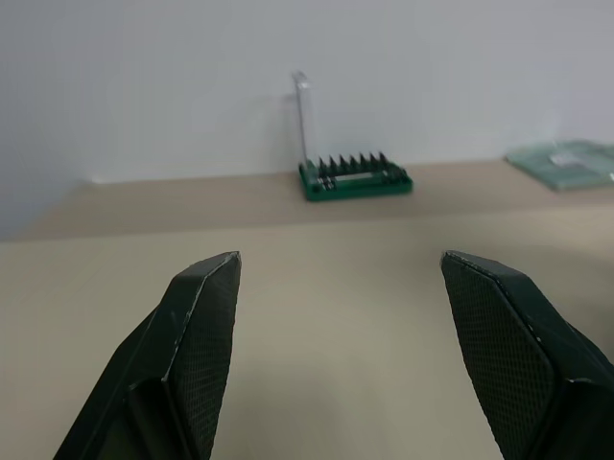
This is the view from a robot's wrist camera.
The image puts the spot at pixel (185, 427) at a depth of 6 cm.
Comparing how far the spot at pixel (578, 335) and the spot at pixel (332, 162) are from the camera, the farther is the spot at pixel (332, 162).
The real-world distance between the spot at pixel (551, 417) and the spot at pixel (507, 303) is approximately 2 cm.
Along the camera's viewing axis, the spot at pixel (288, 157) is 60 cm out.
